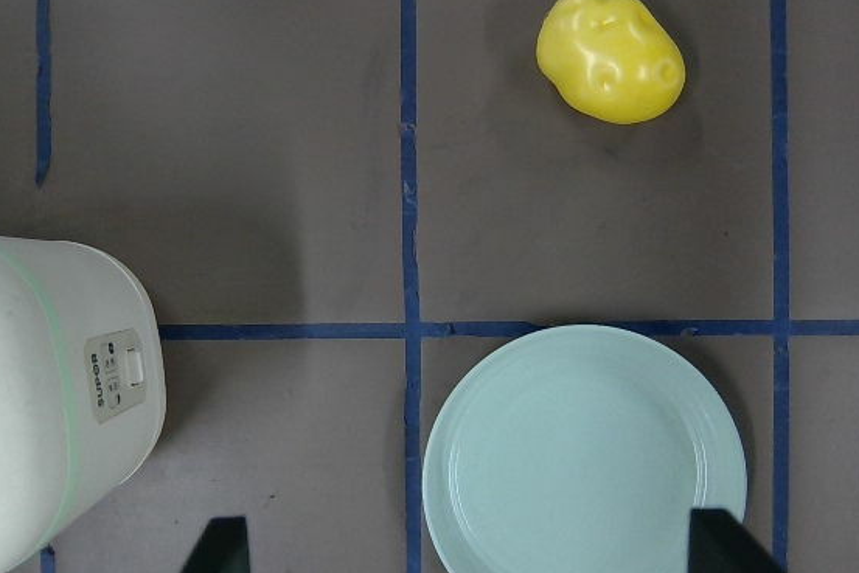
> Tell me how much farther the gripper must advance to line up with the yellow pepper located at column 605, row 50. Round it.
28 cm
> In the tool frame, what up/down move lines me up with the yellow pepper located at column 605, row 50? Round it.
16 cm up
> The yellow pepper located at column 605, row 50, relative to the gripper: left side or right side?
right
